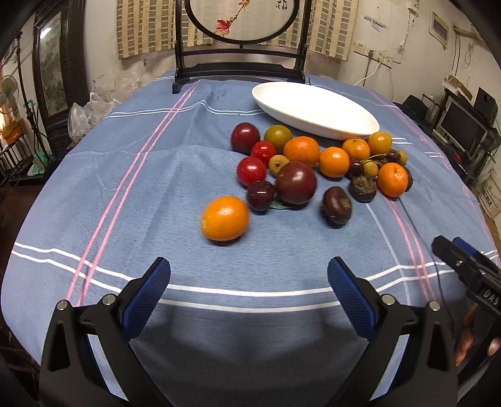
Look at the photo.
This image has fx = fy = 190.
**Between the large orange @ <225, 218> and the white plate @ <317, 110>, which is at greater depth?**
the white plate

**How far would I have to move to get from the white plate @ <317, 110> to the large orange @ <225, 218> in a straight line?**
about 33.0 cm

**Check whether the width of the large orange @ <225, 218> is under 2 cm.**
no

